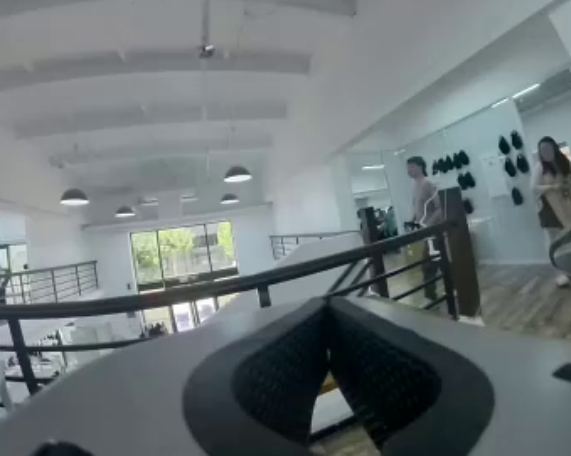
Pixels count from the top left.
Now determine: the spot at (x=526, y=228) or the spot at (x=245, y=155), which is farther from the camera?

The spot at (x=245, y=155)

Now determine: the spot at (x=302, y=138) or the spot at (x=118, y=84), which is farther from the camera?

The spot at (x=302, y=138)

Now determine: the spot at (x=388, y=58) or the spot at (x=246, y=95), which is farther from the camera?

The spot at (x=246, y=95)

